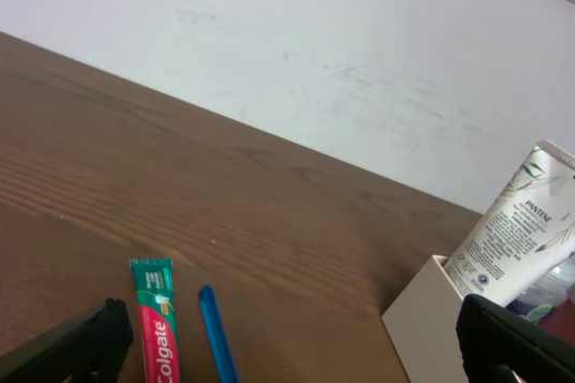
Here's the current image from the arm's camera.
The distance separating the white Pantene tube seen at [556, 207] from the fingertips is 24.7 cm.
Measured left/right from the fingertips, the Colgate toothpaste tube seen at [151, 270] sits 11.0 cm to the left.
Counting only the direction the gripper points, the Colgate toothpaste tube seen at [151, 270] is ahead of the jaw tips by 15.5 cm.
